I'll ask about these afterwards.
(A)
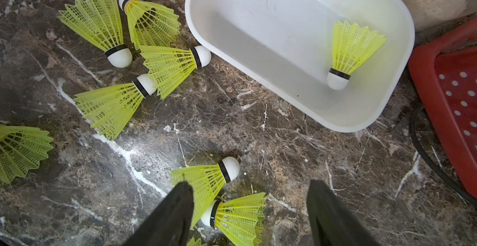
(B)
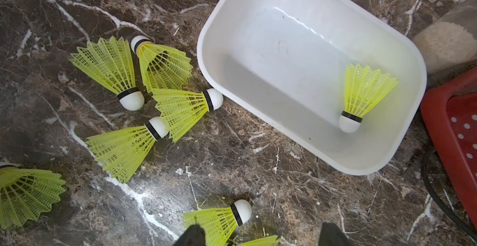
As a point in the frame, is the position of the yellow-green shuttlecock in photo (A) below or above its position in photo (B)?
Above.
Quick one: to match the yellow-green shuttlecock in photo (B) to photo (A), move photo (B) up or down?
Up.
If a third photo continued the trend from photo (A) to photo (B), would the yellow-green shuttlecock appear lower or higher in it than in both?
Lower.
